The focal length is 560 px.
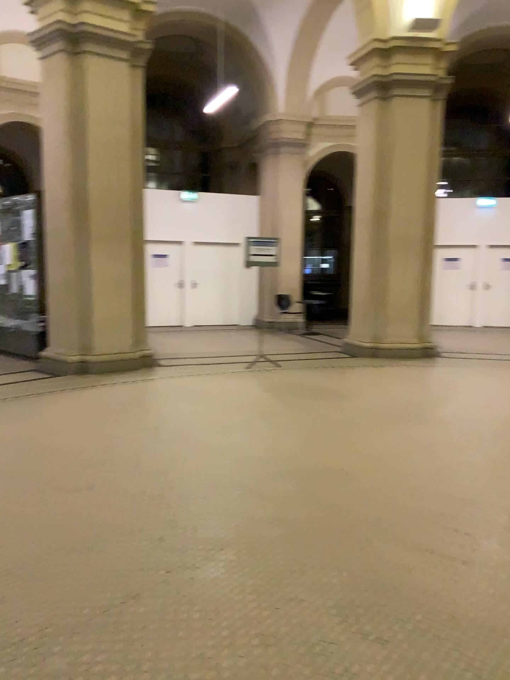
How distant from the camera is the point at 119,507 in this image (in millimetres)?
3207

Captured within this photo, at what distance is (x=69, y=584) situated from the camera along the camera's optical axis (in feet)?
7.95

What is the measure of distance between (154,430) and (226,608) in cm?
255

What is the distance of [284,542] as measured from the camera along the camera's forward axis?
2828 millimetres

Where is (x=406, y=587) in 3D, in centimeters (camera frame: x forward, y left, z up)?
(246, -67, -111)

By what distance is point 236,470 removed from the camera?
3838 mm

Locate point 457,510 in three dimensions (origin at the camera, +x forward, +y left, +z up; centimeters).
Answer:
(328, -118, -103)

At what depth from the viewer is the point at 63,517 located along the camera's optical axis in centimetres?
306

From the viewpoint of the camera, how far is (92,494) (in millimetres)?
3385

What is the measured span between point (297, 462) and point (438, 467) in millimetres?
988

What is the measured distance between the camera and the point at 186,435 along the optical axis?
4590mm

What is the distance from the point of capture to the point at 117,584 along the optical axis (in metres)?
2.43

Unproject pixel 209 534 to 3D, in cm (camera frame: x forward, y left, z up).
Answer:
(290, 23, -104)

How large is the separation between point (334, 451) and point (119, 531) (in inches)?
73.8

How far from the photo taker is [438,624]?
2.22 m

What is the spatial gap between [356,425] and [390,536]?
204cm
